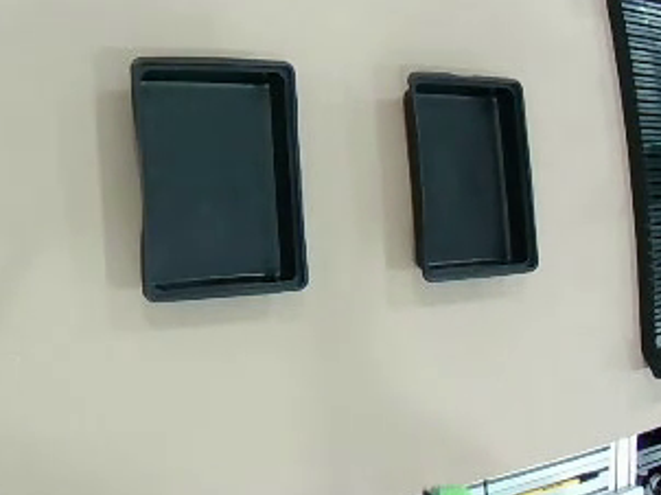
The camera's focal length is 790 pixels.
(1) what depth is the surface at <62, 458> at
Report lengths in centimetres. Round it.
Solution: 57cm
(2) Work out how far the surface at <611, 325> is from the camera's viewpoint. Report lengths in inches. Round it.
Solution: 34in
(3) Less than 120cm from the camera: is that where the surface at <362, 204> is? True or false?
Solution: true
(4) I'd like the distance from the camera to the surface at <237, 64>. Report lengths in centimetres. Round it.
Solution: 62cm
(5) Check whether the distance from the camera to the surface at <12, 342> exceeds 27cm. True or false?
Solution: true
